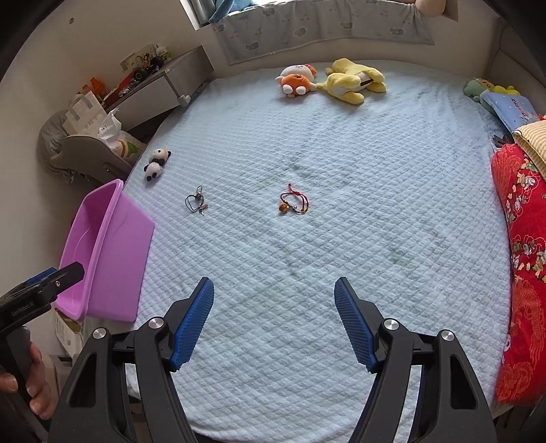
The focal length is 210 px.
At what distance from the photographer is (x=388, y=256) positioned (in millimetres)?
356

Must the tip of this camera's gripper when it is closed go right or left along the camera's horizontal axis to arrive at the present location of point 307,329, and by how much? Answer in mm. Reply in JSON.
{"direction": "right", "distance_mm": 57}

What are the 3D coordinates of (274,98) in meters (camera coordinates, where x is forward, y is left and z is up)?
(0.687, -0.003, 0.512)

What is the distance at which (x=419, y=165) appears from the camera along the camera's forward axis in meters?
0.420

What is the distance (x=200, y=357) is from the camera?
352 mm

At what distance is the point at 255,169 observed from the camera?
0.530 m

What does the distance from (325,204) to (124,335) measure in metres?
0.422

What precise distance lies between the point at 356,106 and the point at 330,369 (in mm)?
732

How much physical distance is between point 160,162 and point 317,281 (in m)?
0.653

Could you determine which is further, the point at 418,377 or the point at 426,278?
the point at 426,278

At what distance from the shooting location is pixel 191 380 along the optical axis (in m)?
0.332

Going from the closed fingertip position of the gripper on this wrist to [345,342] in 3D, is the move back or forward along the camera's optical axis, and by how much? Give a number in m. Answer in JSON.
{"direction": "forward", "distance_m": 0.179}

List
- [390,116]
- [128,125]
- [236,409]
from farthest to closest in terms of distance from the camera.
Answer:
[128,125] → [390,116] → [236,409]

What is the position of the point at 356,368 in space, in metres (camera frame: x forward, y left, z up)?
(0.283, -0.140, -0.232)

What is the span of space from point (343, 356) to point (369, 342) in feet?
0.973

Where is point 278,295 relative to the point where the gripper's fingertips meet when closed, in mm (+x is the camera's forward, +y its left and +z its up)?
(246, -7, -79)

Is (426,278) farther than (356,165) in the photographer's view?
No

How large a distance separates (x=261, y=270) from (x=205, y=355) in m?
0.212

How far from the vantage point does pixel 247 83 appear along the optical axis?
2.705 ft

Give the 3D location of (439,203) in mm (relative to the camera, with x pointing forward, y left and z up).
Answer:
(366, -378, 67)

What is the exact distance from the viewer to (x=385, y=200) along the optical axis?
404mm

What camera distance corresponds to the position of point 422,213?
1.213 feet

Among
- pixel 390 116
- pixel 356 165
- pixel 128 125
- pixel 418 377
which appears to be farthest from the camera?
pixel 128 125

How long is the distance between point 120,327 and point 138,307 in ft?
0.322

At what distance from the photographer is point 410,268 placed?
332 mm

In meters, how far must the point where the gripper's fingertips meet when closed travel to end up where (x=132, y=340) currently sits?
0.089
